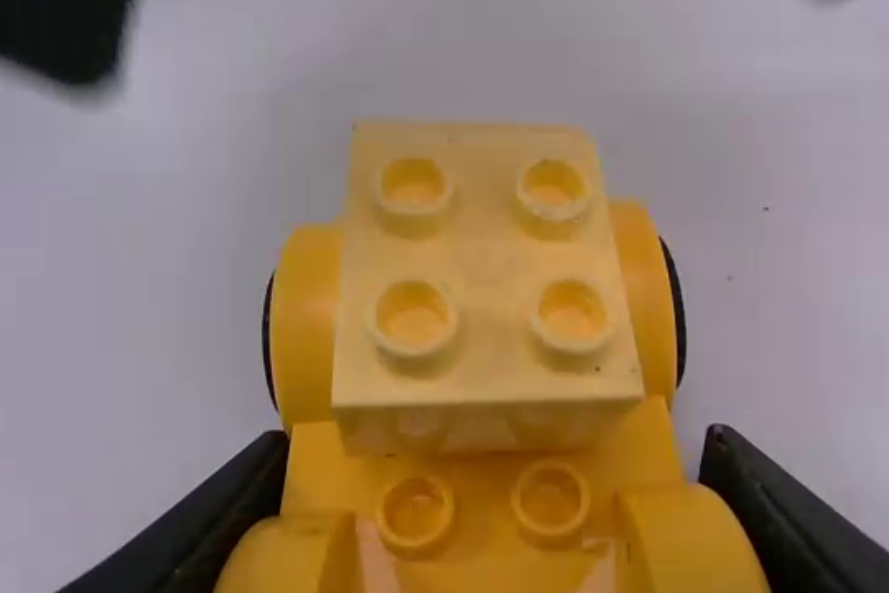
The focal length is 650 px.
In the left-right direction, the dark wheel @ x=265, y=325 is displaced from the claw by 3.5 centimeters left.
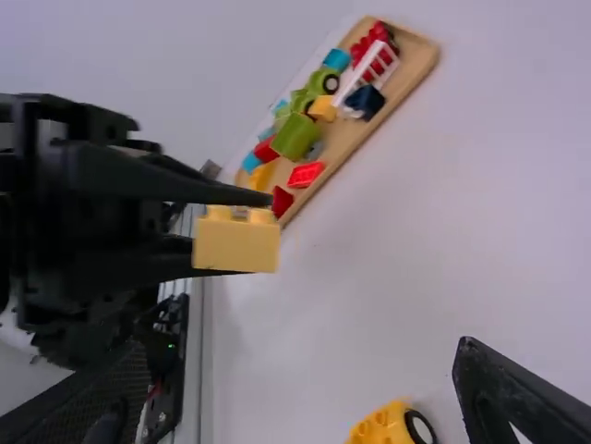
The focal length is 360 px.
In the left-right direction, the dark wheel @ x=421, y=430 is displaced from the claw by 8.2 centimeters right.
